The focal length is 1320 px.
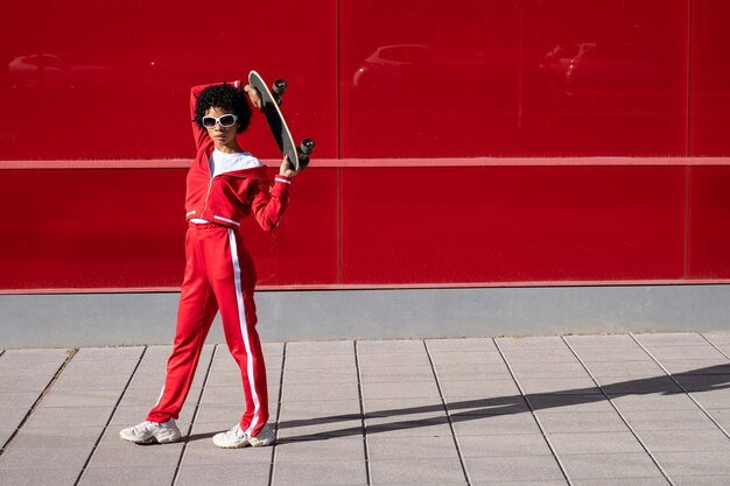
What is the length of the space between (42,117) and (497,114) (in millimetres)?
2850

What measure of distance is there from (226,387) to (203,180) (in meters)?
1.61

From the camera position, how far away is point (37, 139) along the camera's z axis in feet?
26.8

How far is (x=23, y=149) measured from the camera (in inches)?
322

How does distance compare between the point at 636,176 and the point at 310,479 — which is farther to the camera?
the point at 636,176

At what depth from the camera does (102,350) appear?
830 centimetres

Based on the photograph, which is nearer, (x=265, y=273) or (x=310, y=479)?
(x=310, y=479)

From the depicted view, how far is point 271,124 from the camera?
605 centimetres

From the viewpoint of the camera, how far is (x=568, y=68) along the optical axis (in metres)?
8.36

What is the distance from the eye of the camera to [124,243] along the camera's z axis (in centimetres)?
831

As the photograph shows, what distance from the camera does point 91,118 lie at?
820cm

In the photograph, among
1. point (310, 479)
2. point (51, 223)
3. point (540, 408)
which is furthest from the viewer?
point (51, 223)

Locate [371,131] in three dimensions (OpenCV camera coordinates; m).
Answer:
(0.04, -0.71, 8.33)

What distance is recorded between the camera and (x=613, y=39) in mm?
8352

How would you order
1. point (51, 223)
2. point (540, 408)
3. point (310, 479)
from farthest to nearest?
point (51, 223)
point (540, 408)
point (310, 479)

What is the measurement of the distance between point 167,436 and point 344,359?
184 centimetres

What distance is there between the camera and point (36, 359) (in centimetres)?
809

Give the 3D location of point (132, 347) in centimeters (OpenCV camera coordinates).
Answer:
(-147, 66, 834)

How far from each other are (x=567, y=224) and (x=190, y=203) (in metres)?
3.06

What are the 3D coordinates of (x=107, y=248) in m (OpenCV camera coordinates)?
(-1.62, 0.04, 8.30)

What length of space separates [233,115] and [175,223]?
2.28 metres

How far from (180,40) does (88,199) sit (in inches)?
45.4

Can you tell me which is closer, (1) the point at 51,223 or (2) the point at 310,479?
(2) the point at 310,479
